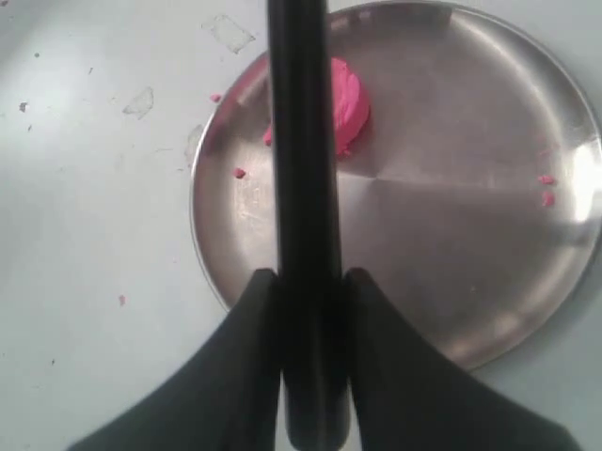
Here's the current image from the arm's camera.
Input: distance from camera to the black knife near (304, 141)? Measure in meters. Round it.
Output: 0.11 m
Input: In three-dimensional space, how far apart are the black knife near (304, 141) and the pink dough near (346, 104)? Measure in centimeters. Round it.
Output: 22 cm
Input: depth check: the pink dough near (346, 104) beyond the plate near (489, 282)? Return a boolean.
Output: true
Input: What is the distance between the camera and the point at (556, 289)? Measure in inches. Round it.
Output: 11 in
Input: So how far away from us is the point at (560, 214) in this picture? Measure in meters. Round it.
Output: 0.28 m
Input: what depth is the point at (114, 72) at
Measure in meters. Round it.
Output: 0.48 m
